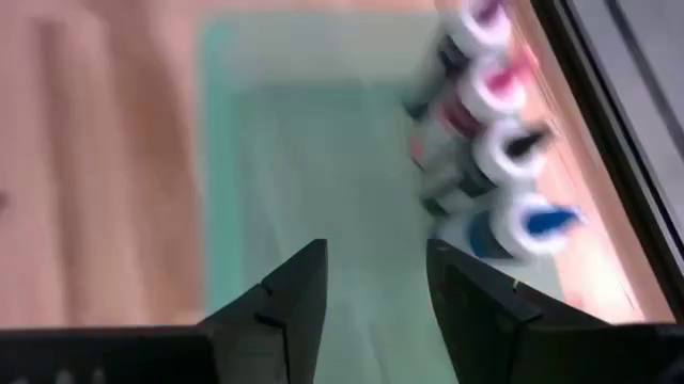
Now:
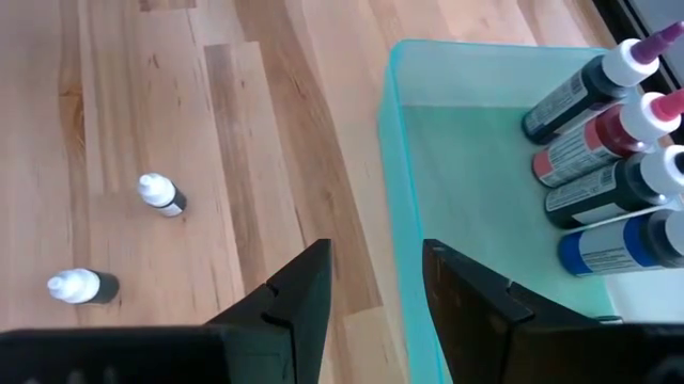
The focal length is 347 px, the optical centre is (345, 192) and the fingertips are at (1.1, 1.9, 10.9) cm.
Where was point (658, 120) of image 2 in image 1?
[496, 99]
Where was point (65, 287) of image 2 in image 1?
out of view
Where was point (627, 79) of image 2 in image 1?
[473, 49]
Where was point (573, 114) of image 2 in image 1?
[437, 89]
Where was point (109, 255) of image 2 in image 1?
out of view
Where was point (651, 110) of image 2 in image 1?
[487, 88]
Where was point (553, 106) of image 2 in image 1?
[422, 80]
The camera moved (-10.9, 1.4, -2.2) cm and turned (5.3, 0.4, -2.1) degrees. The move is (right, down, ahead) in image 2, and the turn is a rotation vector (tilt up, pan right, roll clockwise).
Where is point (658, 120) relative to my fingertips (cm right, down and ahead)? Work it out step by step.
In image 1: (496, 99)
Lens distortion: small
With the camera's turn undone = (496, 99) rotated by (-5.3, -0.4, 2.1) degrees = (493, 138)
Shift in x = 493 − 658 = -165 px
Pixels from centre = 493 − 345 = 148 px
Depth = (focal length × move right − pixels from centre × move ahead) ÷ shift = (347 × (-10.9) − 148 × (-2.2)) ÷ (-165) = (-3782.3 − (-325.6)) ÷ (-165) = -3456.7 ÷ (-165) = 20.9 cm
Right of the camera ≈ 19.1 cm
Down from the camera ≈ -4.4 cm
Offset = (right, down, depth) − fingertips = (19.1, -4.4, 20.9) − (1.1, 1.9, 10.9) = (18.0, -6.3, 10.0) cm
If I closed now, would that point be between the fingertips? no
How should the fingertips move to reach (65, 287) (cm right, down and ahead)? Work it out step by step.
In image 1: out of view, so can't triangulate
Estimated depth ≈ 17.3 cm
Right of the camera ≈ -14.2 cm
Down from the camera ≈ 4.8 cm
Offset = (right, down, depth) − fingertips = (-14.2, 4.8, 17.3) − (1.1, 1.9, 10.9) = (-15.3, 2.9, 6.4) cm
If I closed now, would that point be between the fingertips? no
